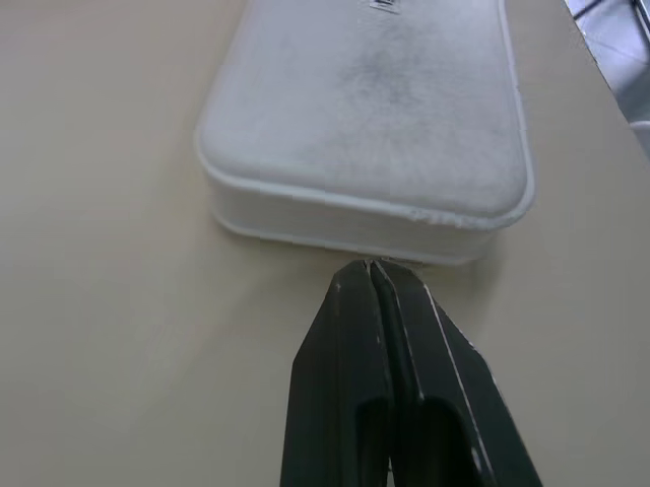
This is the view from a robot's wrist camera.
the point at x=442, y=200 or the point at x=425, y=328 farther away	The point at x=442, y=200.
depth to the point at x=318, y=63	0.112 m.
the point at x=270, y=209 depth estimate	0.105 m.
